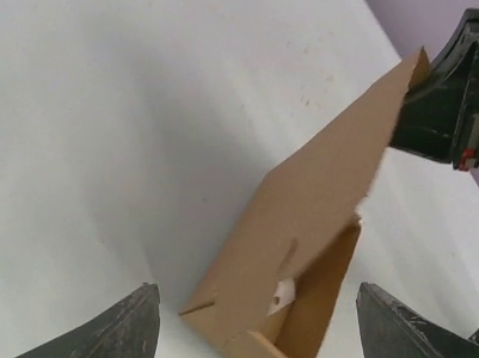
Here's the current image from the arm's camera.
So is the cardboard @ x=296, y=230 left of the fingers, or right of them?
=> Pretty sure it's right.
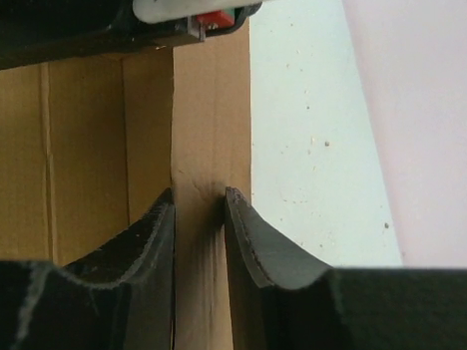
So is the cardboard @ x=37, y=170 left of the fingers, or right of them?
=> Pretty sure it's left.
